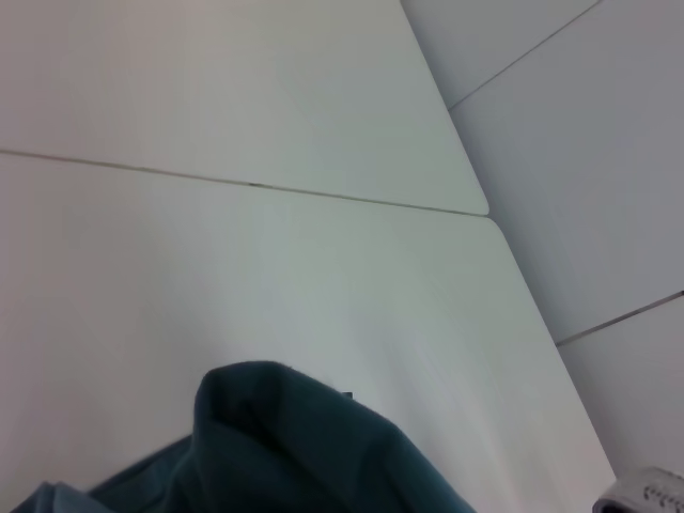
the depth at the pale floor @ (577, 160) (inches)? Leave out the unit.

34

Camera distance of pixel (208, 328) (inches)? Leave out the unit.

18

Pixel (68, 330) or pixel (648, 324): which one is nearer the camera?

pixel (68, 330)

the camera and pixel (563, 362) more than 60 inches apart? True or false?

False.

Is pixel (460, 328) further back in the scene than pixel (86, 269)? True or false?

True.

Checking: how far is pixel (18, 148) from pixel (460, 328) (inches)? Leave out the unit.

18

